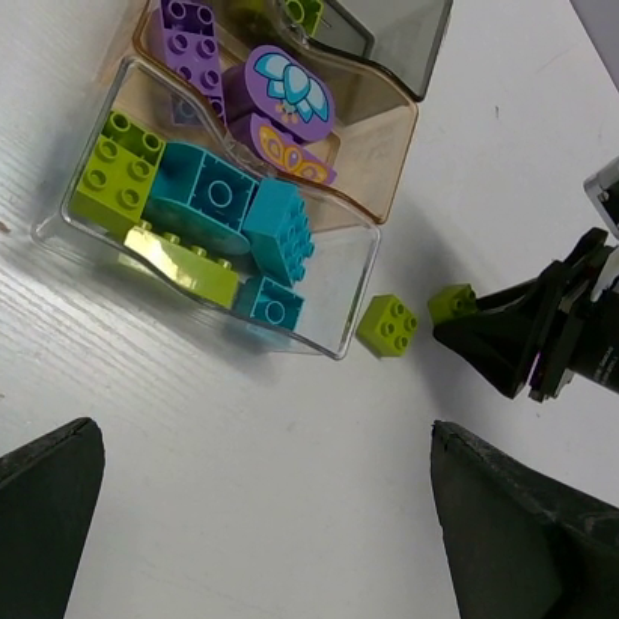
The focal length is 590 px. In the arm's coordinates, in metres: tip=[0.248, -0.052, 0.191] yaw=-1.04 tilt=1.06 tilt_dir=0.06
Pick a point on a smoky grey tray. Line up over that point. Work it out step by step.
Smoky grey tray: at (405, 33)
Going straight down, the gripper lands at: (49, 402)
Gap right in the picture ≈ 0.210 m
Gap up in the picture ≈ 0.236 m
Picture right, in the arm's axes = (cos(yaw), sin(yaw)) = (cos(-1.04), sin(-1.04)) = (0.506, -0.862)
Picture up, in the arm's axes = (-sin(yaw), cos(yaw)) = (0.862, 0.506)
Move = gap right * picture right + gap up * picture up = 0.210 * (0.506, -0.862) + 0.236 * (0.862, 0.506) = (0.310, -0.062) m
New position = tip + move = (0.248, -0.052) + (0.310, -0.062) = (0.558, -0.114) m
Distance to move = sqrt(0.310^2 + (-0.062)^2) = 0.316 m
Lined up already (within 0.02 m)? 0.316 >= 0.02, so no
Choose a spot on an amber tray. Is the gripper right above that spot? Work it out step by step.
Amber tray: at (384, 143)
Going straight down, the gripper lands at: (49, 402)
Gap right in the picture ≈ 0.179 m
Gap up in the picture ≈ 0.152 m
Picture right, in the arm's axes = (cos(yaw), sin(yaw)) = (cos(-1.04), sin(-1.04)) = (0.506, -0.862)
Picture up, in the arm's axes = (-sin(yaw), cos(yaw)) = (0.862, 0.506)
Move = gap right * picture right + gap up * picture up = 0.179 * (0.506, -0.862) + 0.152 * (0.862, 0.506) = (0.222, -0.077) m
New position = tip + move = (0.248, -0.052) + (0.222, -0.077) = (0.470, -0.129) m
Distance to move = sqrt(0.222^2 + (-0.077)^2) = 0.235 m
Lined up (within 0.02 m)? 0.235 >= 0.02, so no
